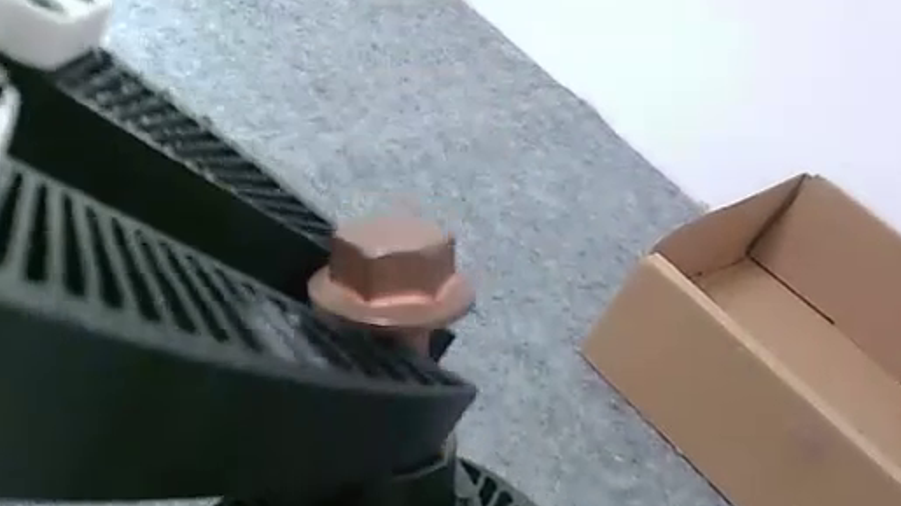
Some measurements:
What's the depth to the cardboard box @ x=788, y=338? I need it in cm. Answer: 45.6 cm
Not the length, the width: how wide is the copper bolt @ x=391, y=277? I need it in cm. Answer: 2.0 cm
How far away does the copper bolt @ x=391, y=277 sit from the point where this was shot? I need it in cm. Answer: 10.0 cm
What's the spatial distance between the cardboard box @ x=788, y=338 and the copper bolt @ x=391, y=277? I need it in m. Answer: 0.412 m
